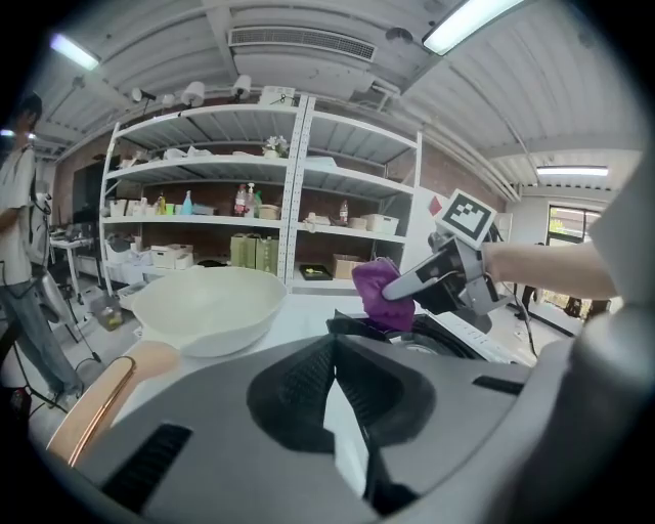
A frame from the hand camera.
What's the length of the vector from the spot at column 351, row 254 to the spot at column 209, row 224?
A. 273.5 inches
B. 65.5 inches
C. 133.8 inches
B

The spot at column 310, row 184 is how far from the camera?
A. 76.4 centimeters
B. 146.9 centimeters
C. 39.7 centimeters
B

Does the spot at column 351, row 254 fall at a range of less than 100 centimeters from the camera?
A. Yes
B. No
B

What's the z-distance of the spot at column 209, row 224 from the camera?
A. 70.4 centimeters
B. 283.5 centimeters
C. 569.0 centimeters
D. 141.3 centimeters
D

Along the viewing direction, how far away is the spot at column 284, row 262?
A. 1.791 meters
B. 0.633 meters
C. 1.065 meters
C

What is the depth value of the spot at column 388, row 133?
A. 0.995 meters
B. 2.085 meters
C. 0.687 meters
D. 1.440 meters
A

